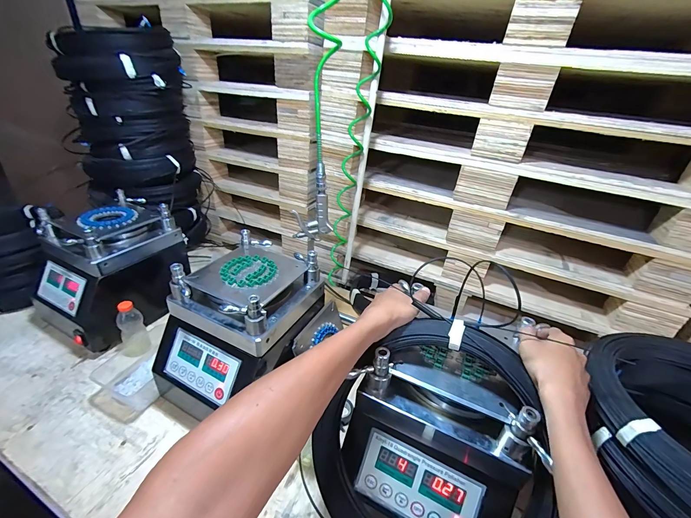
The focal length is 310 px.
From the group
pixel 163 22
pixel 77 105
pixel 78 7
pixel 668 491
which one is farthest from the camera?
pixel 78 7

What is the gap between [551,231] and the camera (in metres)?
0.779

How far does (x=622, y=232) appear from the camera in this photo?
0.741 m

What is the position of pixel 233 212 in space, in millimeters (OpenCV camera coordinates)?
(-470, -196, 1289)

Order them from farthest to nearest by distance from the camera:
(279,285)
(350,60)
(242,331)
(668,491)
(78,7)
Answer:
(78,7)
(350,60)
(279,285)
(242,331)
(668,491)

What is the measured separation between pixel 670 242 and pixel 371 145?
0.741 meters

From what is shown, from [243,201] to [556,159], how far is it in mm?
1207

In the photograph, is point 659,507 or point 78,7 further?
point 78,7

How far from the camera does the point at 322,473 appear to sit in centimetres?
40.6

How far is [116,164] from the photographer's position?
0.914 meters

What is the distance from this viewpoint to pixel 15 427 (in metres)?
0.577

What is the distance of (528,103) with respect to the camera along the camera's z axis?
701mm

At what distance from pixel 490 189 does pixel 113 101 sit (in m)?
1.101

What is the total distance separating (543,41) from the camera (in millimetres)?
637

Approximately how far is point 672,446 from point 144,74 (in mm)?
1314

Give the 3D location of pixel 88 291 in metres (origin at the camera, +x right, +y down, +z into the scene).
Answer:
(-0.564, 0.071, 0.674)

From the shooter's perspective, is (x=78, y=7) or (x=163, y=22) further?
(x=78, y=7)

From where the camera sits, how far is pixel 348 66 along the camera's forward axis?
32.97 inches

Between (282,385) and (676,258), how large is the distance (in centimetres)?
90.9

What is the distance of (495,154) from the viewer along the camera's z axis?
76.3 centimetres

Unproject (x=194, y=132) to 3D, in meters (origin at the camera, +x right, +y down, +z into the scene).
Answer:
(-0.572, -0.479, 1.160)

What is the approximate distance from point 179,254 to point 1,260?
15.61 inches

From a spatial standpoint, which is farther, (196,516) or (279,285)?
(279,285)
